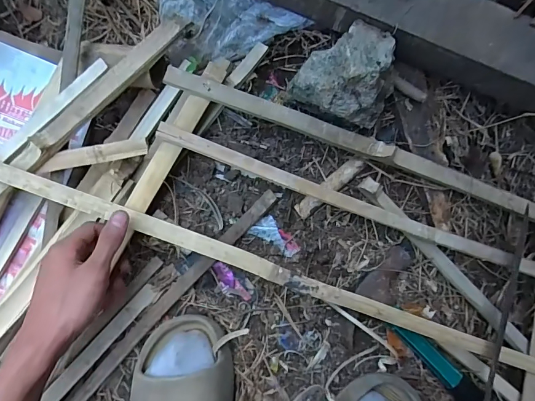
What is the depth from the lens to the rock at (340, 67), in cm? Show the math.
Edge pixels: (362, 21), (316, 113)
Real span across the view: about 11.4 cm
Span in pixels = sqrt((362 - 316)^2 + (113 - 21)^2) = 103 px
Focal length: about 380 px
Distance from the camera = focal length * real span / span in pixels = 380 * 11.4 / 103 = 42.1 cm
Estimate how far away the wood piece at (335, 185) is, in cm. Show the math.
Edge pixels: (297, 214), (361, 159)
Real span across the view: about 10.2 cm
Span in pixels = sqrt((361 - 297)^2 + (214 - 159)^2) = 84 px
Distance from the camera = focal length * real span / span in pixels = 380 * 10.2 / 84 = 46.1 cm
